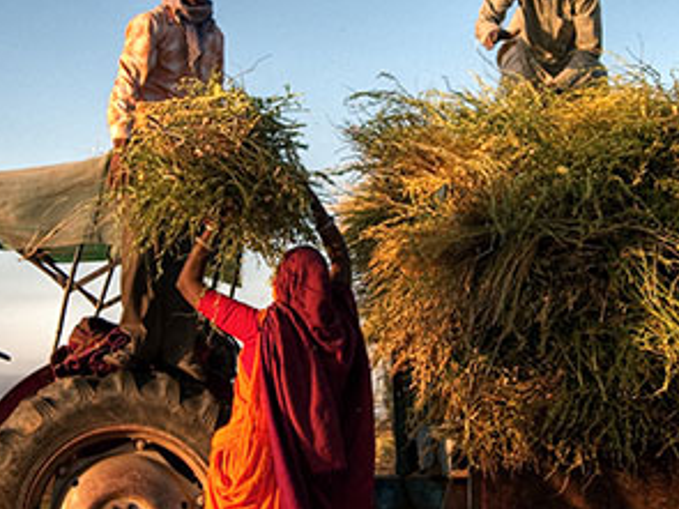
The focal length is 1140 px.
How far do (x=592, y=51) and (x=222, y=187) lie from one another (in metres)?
2.52

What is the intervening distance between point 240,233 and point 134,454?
40.8 inches

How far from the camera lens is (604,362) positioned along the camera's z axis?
3668 mm

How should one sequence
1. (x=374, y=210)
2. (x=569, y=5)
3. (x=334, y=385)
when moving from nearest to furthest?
(x=334, y=385) < (x=374, y=210) < (x=569, y=5)

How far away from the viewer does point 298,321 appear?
10.9 ft

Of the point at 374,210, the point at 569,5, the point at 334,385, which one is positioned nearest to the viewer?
the point at 334,385

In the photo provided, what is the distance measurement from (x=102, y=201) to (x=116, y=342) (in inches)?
21.9

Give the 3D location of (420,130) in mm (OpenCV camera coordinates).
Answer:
(299, -457, 4160)

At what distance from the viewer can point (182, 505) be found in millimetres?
4272

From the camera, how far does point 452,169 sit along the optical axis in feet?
12.7

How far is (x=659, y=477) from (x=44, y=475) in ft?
7.29

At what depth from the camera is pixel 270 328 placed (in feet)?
10.8

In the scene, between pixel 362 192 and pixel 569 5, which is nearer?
pixel 362 192

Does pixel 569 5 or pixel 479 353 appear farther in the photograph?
pixel 569 5

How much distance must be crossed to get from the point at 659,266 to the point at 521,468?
0.83 m

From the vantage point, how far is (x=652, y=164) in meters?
3.84

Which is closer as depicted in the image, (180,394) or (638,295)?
(638,295)

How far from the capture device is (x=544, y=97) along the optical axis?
13.6 feet

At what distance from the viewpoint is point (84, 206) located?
15.6ft

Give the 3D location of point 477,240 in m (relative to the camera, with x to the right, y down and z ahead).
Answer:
(0.45, -0.05, 3.71)

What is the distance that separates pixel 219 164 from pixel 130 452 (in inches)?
48.9

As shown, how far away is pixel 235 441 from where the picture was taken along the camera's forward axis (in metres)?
3.29

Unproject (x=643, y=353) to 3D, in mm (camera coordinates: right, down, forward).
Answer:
(968, 313, 3597)
